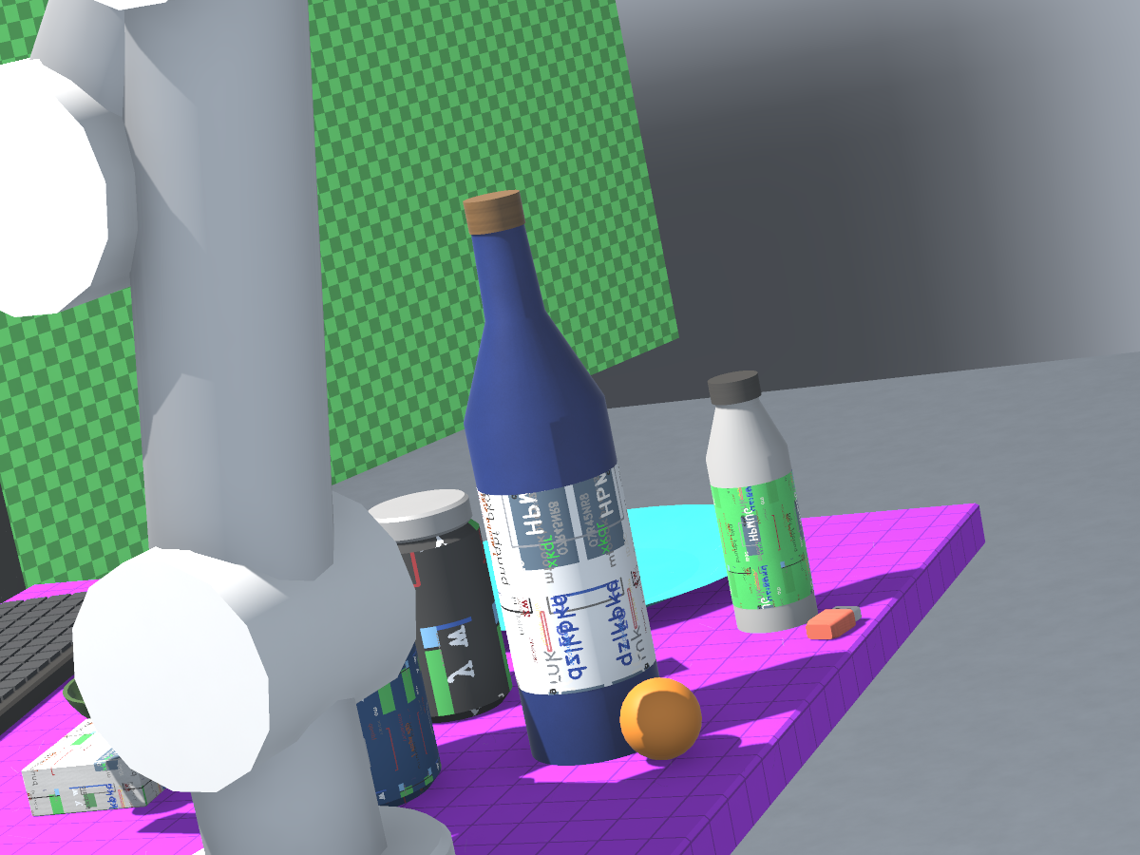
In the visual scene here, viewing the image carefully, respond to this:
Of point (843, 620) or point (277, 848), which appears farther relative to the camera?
point (843, 620)

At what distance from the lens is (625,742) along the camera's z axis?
57.85 inches

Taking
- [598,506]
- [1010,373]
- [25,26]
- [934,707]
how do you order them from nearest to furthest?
[598,506] < [934,707] < [25,26] < [1010,373]

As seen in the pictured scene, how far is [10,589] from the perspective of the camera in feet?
14.187

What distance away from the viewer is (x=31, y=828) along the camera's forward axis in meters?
1.547

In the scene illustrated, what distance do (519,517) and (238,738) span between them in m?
0.270

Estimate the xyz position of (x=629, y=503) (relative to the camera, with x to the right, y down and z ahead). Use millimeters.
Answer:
(122, 155, 5695)

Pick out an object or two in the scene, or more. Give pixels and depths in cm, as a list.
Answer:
- bottle (757, 510): 162.4 cm

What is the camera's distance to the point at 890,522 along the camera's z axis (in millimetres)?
1831

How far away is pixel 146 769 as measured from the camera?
1253mm

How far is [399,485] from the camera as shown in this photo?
20.635ft

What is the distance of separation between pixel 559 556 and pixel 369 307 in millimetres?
5128

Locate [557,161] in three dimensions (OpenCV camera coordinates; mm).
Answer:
(-33, -677, 7065)

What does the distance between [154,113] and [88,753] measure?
514 mm

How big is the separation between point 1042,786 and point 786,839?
1.137 feet

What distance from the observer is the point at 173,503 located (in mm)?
1227

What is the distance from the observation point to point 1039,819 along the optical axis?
3562mm

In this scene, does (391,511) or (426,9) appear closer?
(391,511)
